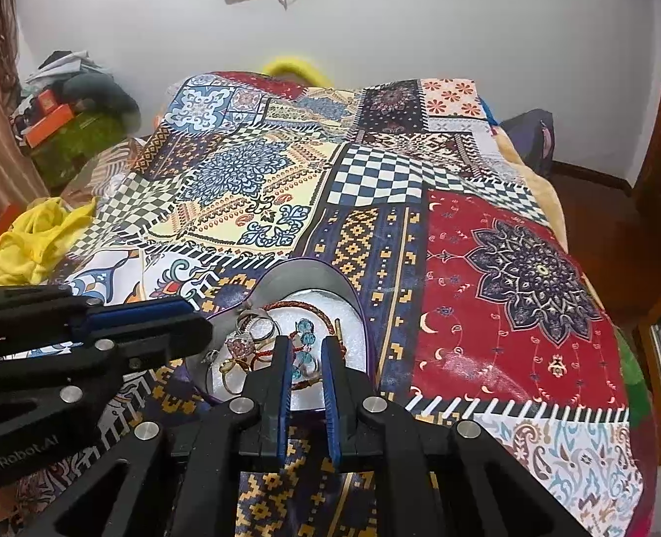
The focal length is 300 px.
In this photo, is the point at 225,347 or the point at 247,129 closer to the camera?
the point at 225,347

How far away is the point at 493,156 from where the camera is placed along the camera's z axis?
443mm

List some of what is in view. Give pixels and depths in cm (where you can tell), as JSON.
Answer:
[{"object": "heart-shaped jewelry box", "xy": [311, 276], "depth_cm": 17.9}, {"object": "yellow garment", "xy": [35, 241]}, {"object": "pink-stoned ring", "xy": [242, 346]}, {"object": "patchwork-print bedspread", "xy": [508, 261], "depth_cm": 19.1}]

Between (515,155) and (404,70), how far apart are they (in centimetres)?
90.9

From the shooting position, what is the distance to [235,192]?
285 mm

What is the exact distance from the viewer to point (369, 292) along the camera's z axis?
0.198 meters

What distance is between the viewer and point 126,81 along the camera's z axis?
1.157 meters

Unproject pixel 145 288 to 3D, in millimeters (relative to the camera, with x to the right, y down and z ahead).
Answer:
(-151, 17, 218)

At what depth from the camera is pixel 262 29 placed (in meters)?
1.006

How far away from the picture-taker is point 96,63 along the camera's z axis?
1.027m

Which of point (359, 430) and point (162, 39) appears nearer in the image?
point (359, 430)

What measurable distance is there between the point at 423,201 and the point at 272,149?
18.6cm

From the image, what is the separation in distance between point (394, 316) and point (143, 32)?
1.716 m

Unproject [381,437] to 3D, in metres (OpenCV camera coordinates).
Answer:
(0.014, 0.044, 0.071)

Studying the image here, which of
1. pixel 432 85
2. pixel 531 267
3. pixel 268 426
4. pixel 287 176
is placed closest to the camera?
pixel 268 426

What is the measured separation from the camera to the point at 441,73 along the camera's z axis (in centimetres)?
108.0

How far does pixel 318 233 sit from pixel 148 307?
148mm

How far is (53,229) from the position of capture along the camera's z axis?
472 mm
